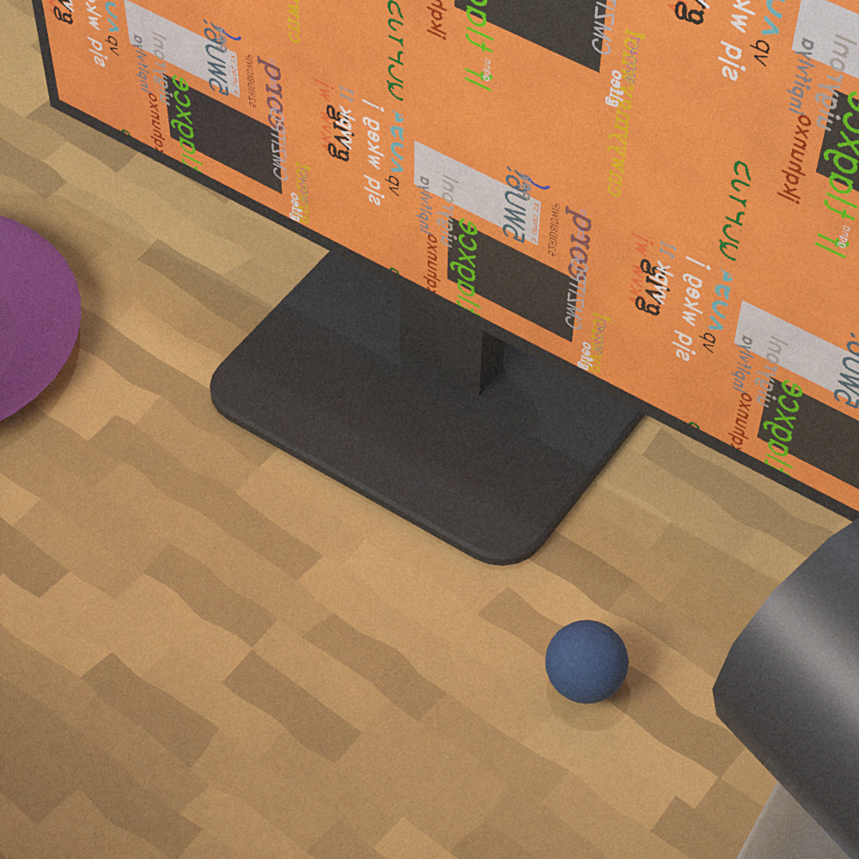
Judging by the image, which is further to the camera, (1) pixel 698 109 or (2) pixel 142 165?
(2) pixel 142 165

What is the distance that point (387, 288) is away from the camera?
124.3 cm

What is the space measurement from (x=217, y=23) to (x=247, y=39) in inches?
0.77

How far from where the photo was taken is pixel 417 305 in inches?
45.95

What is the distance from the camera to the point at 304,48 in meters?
1.05

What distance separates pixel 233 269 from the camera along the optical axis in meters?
1.26

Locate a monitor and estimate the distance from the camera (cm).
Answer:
(519, 224), 104.9 cm

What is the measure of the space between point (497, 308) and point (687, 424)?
11.8 centimetres

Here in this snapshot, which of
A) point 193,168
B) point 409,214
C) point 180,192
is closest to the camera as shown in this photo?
point 409,214

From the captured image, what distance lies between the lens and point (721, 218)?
959 millimetres

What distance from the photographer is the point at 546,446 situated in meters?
1.17

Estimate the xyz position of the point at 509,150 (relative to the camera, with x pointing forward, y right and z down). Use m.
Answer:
(1.014, 0.039, -0.135)

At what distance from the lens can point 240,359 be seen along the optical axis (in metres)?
1.21

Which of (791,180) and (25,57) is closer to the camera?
(791,180)

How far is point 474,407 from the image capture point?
1.19m

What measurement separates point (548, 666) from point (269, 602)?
0.16 metres

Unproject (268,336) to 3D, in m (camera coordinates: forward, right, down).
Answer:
(1.219, -0.094, -0.054)

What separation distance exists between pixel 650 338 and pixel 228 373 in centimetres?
27.4
